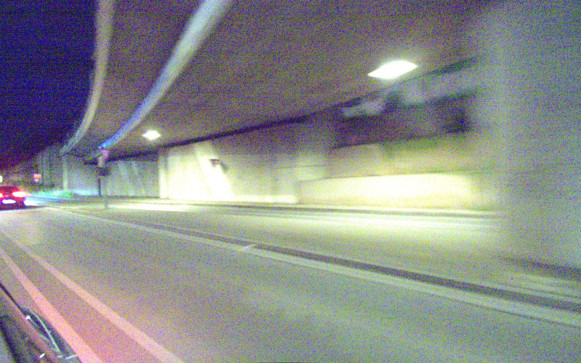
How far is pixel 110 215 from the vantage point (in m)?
14.1

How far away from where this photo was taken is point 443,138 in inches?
540

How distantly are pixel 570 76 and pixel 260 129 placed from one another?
1827 centimetres

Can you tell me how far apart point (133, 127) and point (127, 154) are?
51.3ft

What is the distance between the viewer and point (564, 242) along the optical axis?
440 centimetres

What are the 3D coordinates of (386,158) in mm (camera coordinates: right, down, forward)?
(5163, -1121, 15506)

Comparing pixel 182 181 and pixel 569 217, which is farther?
pixel 182 181

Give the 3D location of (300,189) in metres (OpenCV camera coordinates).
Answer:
(0.86, 0.53, 17.67)

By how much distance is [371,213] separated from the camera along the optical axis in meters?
13.2

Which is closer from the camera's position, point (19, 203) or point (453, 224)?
point (453, 224)

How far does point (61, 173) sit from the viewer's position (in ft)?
139

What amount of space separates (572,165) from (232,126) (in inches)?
690

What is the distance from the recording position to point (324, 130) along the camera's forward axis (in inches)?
709

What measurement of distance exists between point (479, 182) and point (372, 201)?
4556mm

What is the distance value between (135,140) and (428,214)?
68.7 ft

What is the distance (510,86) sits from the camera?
4.93 meters

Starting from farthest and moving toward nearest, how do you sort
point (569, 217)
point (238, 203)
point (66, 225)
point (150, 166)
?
point (150, 166), point (238, 203), point (66, 225), point (569, 217)

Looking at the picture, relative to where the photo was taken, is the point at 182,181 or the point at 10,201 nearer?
the point at 10,201

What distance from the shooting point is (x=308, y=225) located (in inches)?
349

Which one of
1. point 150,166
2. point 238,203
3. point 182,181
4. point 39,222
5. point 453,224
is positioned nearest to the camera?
point 453,224

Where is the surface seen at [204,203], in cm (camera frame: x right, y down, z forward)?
(-594, 161, 2200)

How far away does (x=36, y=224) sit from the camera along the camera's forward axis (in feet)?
40.7

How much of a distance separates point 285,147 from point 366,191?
19.0 ft
